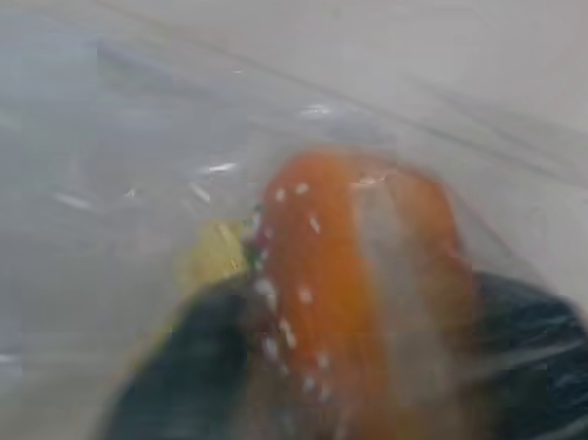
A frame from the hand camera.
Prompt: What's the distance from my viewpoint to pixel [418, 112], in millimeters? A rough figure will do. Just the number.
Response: 182

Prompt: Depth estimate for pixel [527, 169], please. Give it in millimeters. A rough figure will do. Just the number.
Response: 161

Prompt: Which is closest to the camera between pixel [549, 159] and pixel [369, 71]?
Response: pixel [549, 159]

